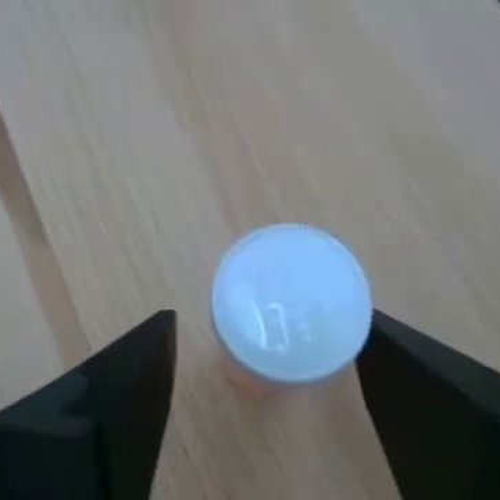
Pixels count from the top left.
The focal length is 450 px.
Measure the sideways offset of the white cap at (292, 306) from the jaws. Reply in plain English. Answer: Estimate: 0.001 meters to the right.
